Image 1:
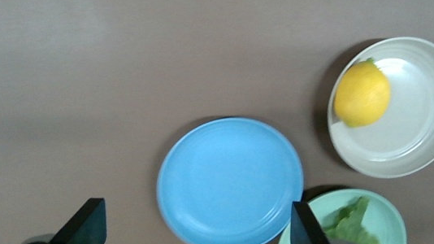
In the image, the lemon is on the right.
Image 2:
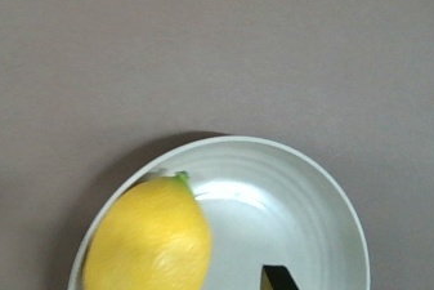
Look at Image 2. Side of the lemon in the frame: left.
